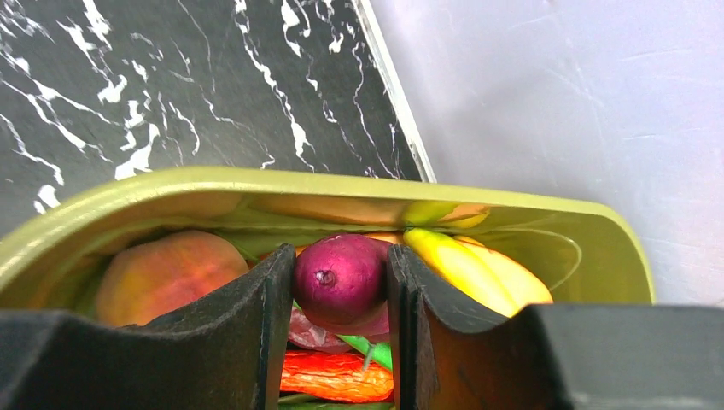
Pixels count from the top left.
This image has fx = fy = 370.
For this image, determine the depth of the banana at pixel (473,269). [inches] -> 10.4 in
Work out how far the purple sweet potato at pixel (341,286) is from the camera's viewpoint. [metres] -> 0.119 m
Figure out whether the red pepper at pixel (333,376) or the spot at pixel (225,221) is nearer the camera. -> The spot at pixel (225,221)
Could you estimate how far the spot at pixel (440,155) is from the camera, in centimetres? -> 41.3 cm
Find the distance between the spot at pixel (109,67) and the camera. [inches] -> 10.0 in
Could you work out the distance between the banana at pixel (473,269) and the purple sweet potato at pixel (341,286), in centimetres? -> 17.0 cm
